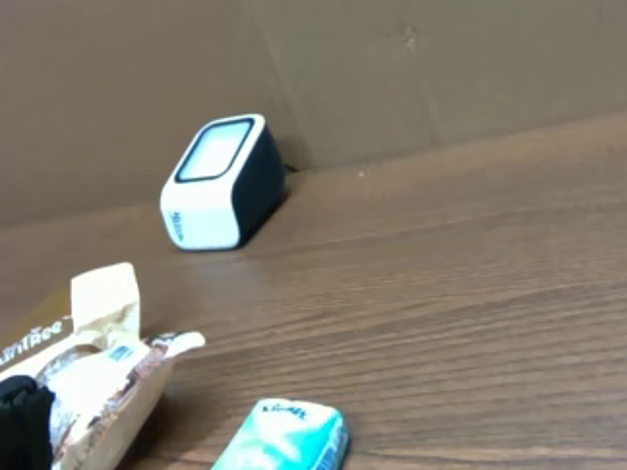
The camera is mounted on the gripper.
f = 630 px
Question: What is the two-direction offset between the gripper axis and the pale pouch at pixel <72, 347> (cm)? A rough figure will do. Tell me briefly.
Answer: The gripper should go 20 centimetres left and 19 centimetres down.

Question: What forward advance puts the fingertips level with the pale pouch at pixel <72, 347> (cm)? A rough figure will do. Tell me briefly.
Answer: 25 centimetres ahead.

